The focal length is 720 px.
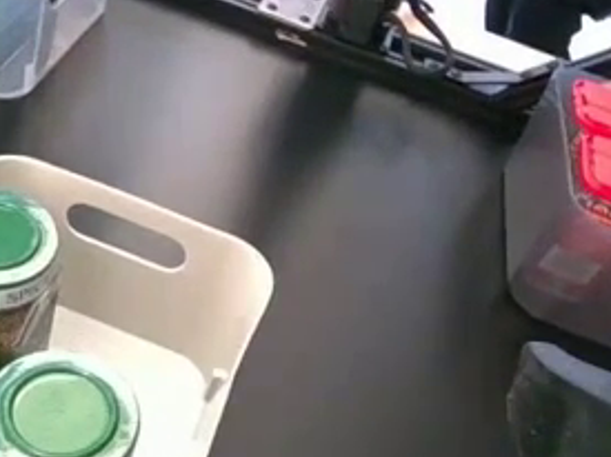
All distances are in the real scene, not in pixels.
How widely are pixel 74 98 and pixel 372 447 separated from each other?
307 mm

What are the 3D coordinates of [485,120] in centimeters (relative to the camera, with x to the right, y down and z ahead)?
(15.0, -9.1, 65.6)

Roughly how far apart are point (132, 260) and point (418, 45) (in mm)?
439

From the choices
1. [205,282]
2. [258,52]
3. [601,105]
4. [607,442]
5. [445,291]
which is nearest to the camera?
[607,442]

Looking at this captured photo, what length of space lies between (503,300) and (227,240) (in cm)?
24.0

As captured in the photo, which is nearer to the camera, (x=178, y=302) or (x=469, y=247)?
(x=178, y=302)

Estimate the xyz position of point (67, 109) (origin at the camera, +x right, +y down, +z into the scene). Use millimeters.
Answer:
(-163, -82, 478)

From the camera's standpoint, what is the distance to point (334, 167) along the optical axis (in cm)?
53.1

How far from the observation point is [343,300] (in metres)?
0.43

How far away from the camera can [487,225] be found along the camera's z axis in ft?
1.77

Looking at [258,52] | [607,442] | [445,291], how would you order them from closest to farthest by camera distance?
[607,442]
[445,291]
[258,52]

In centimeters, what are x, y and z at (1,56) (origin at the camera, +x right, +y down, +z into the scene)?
(-19.4, -11.1, 43.9)

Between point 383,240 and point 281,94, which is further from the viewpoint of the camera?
point 281,94

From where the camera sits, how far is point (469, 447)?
15.11 inches

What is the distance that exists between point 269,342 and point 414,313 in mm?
101

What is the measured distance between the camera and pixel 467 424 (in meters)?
0.39

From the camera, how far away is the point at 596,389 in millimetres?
94

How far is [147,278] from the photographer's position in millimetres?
324

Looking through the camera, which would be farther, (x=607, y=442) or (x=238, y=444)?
(x=238, y=444)

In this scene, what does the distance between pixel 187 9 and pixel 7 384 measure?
0.51m

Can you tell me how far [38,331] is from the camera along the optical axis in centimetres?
25.1

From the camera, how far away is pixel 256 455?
1.095 ft
